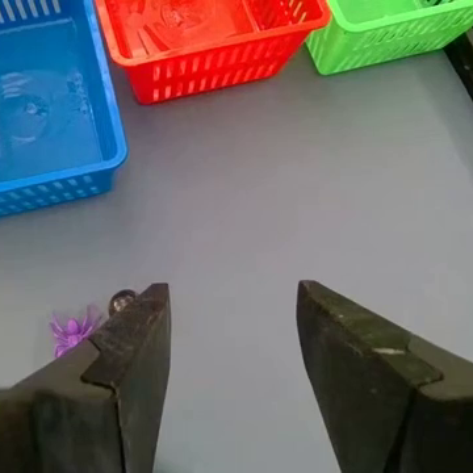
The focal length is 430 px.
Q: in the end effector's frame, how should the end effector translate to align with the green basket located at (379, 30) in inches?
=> 3.5 inches right, then 3.1 inches up.
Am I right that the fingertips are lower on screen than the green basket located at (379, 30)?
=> Yes.
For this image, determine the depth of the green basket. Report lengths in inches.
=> 8.8 inches.
